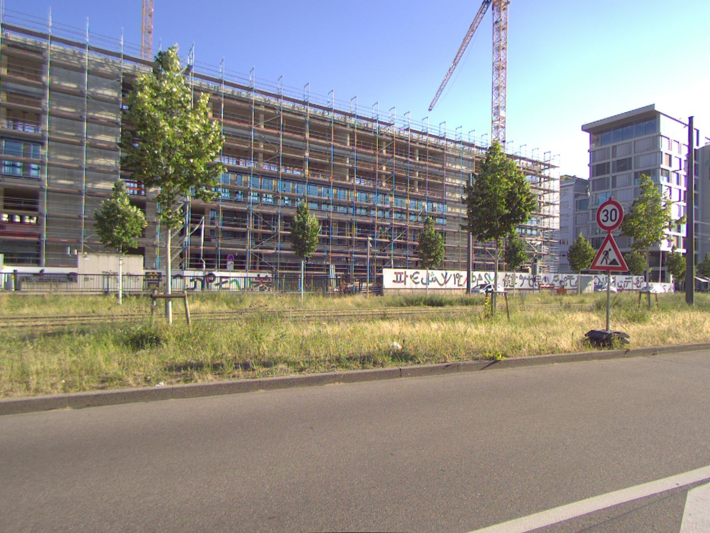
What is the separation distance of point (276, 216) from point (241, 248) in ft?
18.1

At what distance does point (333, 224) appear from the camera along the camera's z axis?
169 ft

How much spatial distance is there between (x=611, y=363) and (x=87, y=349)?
843 cm

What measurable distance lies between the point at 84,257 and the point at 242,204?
49.8ft

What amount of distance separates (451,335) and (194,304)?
14.6 meters

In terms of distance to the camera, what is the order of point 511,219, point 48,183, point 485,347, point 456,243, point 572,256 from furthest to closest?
point 456,243 → point 572,256 → point 48,183 → point 511,219 → point 485,347

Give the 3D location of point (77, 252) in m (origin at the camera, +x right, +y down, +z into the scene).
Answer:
(-20.80, -1.00, 33.07)

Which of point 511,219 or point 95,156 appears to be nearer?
point 511,219

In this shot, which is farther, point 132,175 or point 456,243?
point 456,243

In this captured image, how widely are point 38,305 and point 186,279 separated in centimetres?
1988

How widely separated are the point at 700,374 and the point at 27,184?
42.9 meters

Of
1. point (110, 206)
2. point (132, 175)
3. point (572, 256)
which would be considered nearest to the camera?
point (132, 175)

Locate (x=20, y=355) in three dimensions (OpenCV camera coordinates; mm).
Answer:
(-5292, 1349, 6965)

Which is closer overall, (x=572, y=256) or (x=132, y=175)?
(x=132, y=175)

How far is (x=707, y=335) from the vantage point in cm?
996

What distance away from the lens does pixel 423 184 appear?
6485 cm

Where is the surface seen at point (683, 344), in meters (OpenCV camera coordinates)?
(6.96, 1.59, 9.18)

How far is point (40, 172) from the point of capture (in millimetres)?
36886

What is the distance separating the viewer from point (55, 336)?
8829 mm

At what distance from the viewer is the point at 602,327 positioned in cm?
1092

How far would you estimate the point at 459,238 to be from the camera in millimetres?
62862

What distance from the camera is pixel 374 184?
52680 mm

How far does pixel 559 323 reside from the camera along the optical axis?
37.3ft
